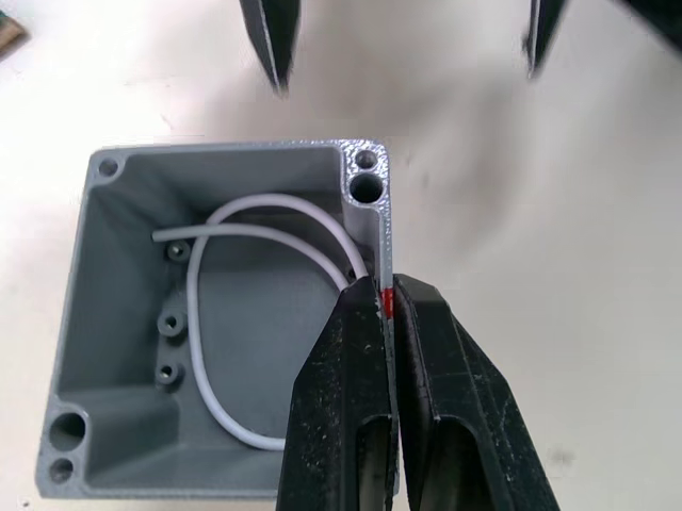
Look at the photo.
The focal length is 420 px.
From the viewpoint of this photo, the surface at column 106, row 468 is 88 millimetres away.
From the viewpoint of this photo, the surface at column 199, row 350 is 118 millimetres away.
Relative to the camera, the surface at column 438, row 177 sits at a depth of 153 millimetres.
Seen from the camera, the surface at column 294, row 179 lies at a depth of 111 millimetres.
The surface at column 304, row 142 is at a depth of 97 millimetres.
